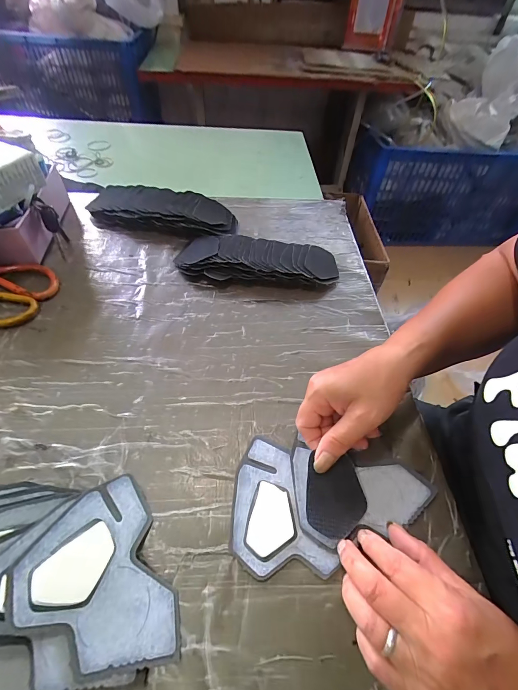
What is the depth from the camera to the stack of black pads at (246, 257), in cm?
45.8
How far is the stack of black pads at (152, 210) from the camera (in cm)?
50.9
